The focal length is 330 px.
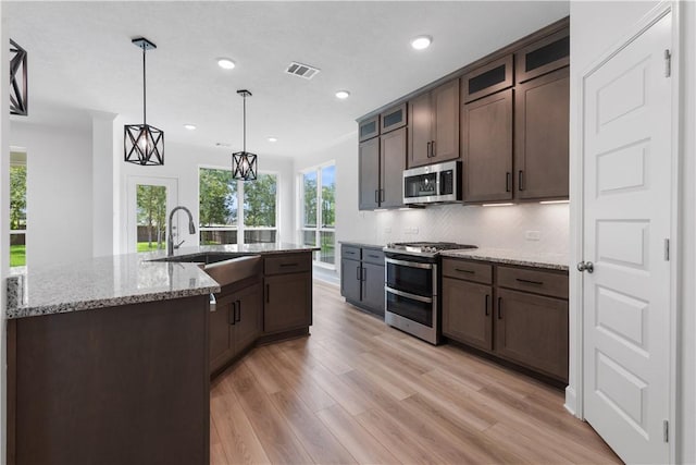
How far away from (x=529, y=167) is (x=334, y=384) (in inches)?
90.6

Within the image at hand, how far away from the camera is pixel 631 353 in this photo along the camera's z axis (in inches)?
61.5

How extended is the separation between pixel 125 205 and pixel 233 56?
4139 millimetres

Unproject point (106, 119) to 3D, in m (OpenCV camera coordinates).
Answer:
(-3.29, -1.54, 4.46)

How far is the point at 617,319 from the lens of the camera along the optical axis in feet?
5.45

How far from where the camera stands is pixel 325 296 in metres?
5.18

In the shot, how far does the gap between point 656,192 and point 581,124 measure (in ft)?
2.40

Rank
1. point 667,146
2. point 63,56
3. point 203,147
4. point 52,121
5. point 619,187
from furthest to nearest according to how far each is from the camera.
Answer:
point 203,147, point 52,121, point 63,56, point 619,187, point 667,146

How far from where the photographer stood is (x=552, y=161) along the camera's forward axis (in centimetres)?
252

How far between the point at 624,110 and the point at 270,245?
3093 millimetres

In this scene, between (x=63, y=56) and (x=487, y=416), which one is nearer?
(x=487, y=416)

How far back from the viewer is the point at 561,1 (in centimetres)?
222

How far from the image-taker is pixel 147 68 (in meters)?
3.13

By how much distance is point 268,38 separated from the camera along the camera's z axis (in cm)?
265

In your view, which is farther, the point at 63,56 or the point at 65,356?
the point at 63,56

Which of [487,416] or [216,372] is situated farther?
[216,372]

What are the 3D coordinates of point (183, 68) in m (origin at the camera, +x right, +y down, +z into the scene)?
(-1.58, -1.57, 3.13)

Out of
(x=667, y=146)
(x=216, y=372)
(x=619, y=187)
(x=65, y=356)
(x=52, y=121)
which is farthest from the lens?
(x=52, y=121)

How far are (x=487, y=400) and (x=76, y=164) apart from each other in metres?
6.45

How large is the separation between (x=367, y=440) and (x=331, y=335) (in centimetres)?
167

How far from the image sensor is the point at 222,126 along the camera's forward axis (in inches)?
201

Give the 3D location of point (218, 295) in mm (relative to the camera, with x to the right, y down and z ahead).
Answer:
(-949, 460, 2393)

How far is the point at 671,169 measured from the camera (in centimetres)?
132
